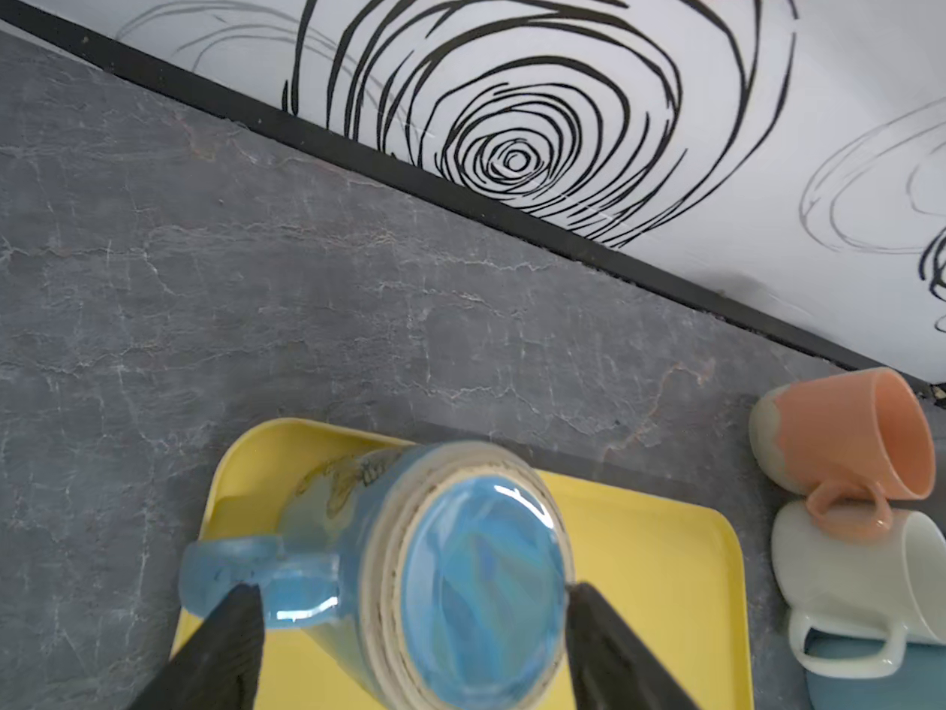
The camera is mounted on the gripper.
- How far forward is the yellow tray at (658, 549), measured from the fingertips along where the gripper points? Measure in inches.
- That'd be 7.3 in.
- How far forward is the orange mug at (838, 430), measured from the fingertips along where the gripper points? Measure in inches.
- That'd be 9.3 in.
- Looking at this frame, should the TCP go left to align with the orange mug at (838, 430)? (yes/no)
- no
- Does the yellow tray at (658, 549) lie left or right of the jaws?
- Easy: right.
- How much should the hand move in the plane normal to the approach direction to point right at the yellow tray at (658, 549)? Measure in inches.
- It's 6.8 in right and 8.1 in down in the gripper's frame.
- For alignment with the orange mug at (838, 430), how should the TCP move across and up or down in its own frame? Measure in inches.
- The alignment correction needed for the orange mug at (838, 430) in the end effector's frame is 12.6 in right and 5.9 in down.
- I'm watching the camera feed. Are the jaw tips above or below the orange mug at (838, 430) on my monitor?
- The jaw tips appear below the orange mug at (838, 430) in the photo.
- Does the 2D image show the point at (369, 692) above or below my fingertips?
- In the 2D image, the point at (369, 692) is below the fingertips.
